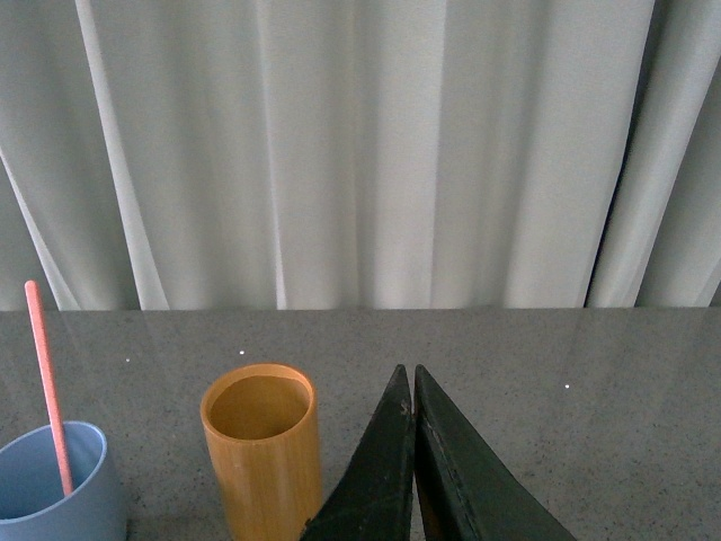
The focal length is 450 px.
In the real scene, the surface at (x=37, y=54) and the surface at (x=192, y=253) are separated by 27.8 cm, point to point.
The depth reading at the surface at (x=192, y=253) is 62.0 cm.
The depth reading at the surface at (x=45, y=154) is 54.1 cm.
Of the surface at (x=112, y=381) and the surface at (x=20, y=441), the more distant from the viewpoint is the surface at (x=112, y=381).
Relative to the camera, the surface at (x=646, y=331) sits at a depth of 60.5 cm.
